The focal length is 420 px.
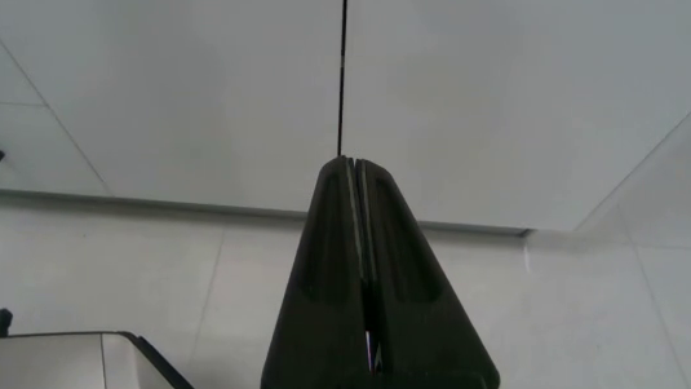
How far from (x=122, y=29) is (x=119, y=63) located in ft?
0.176

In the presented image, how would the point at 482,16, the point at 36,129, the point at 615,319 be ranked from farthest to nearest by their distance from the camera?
1. the point at 615,319
2. the point at 36,129
3. the point at 482,16

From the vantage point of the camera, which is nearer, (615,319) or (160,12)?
(160,12)

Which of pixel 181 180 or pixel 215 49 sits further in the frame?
pixel 181 180

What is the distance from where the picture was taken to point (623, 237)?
2.705 ft

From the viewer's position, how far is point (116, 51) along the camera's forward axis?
44.6cm

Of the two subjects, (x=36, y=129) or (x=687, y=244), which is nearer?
(x=36, y=129)

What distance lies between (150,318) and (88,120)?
34.7cm

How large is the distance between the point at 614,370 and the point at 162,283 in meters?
0.765

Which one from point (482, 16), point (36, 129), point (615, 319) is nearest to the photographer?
point (482, 16)

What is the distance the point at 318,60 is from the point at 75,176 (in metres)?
0.487

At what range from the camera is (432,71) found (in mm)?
467

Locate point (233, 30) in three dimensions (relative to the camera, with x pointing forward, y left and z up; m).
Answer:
(0.422, 0.115, 0.168)

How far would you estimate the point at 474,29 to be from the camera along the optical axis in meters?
0.417

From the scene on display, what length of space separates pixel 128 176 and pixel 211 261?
208 mm

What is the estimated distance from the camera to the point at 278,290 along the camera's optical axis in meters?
0.736

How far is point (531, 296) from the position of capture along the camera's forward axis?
753 millimetres

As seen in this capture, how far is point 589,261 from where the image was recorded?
0.793m

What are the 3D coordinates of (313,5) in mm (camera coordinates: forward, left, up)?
(398, 31, 181)

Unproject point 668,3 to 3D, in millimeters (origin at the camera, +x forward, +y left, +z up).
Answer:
(390, -293, 174)

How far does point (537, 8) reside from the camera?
1.301 ft

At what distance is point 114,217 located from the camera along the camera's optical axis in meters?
0.797

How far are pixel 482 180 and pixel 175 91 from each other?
45.2 centimetres
